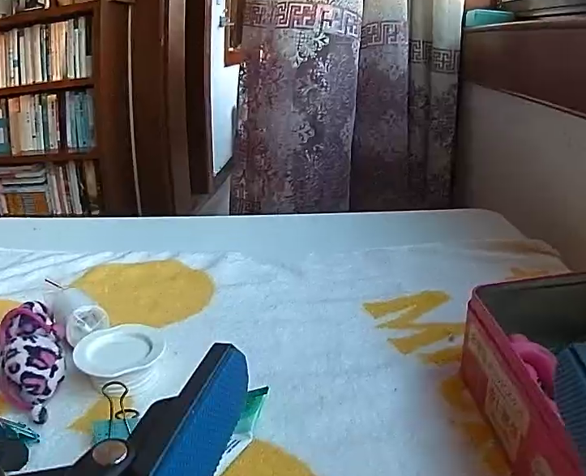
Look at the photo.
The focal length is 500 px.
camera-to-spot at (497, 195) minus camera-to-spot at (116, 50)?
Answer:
approximately -80.8 centimeters
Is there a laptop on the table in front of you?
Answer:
No, there is no laptop on the table.
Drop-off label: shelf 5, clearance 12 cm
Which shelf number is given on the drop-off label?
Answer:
Shelf 5
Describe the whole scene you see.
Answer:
A table covered with a white and yellow cloth holds a few small items on the left, including a leopard-print plush object, a white round container and a binder clip. An open pinkish-red box sits on the right, and blue gripper fingers reach in from the bottom and the right edge. Behind the table are shelves full of books and patterned curtains.
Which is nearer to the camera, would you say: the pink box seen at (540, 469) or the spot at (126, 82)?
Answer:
the pink box seen at (540, 469)
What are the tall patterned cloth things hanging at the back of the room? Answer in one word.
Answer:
Curtains
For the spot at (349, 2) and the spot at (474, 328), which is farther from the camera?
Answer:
the spot at (349, 2)
